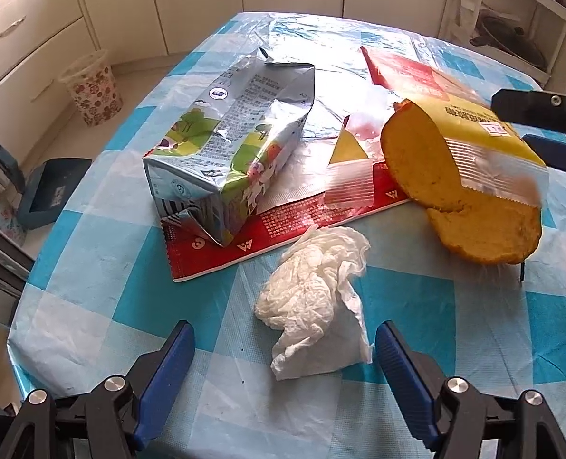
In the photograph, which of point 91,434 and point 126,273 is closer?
point 91,434

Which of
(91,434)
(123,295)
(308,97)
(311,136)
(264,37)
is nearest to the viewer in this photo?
(91,434)

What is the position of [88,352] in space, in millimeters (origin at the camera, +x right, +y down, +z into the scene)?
(-96, 59, 111)

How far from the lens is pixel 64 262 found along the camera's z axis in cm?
13.9

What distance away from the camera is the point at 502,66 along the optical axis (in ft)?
0.996

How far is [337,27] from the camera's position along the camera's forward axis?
322mm

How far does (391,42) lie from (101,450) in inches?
17.01

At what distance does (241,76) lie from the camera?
0.161 m

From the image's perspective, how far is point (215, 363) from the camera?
11.3 cm

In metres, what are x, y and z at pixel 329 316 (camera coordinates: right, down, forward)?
(0.017, 0.032, 0.103)

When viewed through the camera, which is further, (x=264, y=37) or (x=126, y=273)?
(x=264, y=37)

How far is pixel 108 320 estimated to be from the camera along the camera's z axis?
0.121 m

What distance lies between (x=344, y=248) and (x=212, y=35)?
13.16 inches

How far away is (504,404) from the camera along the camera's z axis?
59mm

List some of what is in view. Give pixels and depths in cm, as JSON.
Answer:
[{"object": "desk", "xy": [475, 320], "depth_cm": 12.0}, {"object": "carton", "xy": [233, 149], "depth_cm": 13.6}, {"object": "red wrapper", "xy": [285, 220], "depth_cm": 15.3}, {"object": "crumpled tissue", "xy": [316, 308], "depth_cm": 10.4}]

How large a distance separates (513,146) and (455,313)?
0.093m

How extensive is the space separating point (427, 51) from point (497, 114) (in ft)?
0.875

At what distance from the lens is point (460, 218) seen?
0.146m
